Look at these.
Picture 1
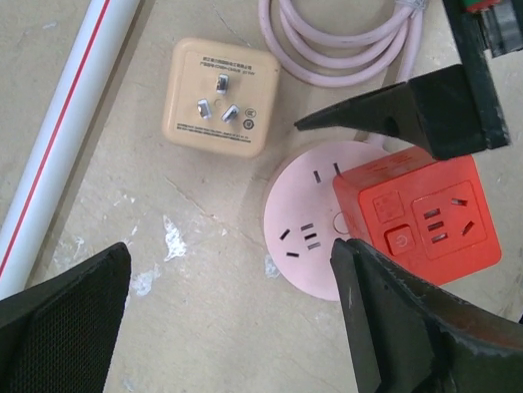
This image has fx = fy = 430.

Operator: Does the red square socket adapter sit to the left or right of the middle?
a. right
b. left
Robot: a. right
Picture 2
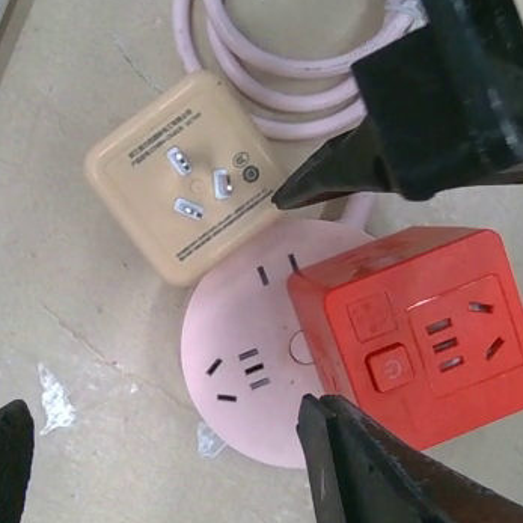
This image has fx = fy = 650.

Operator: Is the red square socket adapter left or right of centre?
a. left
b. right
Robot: b. right
